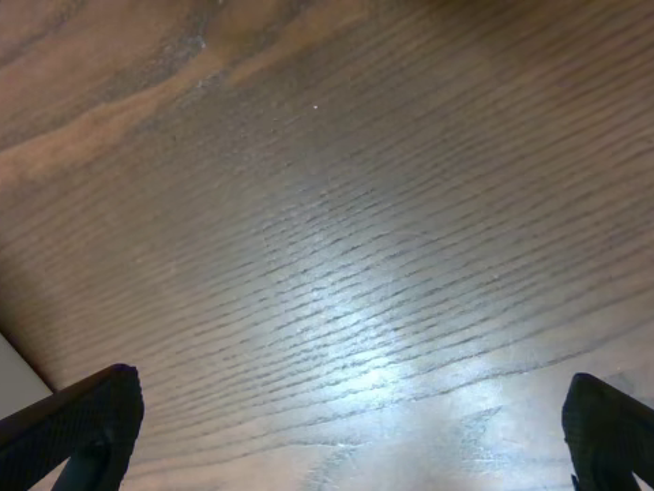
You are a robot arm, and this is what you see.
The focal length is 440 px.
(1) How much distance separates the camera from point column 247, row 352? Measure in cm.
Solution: 22 cm
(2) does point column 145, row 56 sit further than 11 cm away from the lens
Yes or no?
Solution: yes
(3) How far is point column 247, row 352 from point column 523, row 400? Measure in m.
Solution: 0.13 m
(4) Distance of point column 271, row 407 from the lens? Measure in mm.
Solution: 225 mm
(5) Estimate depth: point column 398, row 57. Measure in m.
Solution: 0.16 m
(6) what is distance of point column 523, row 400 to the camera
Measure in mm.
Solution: 202 mm
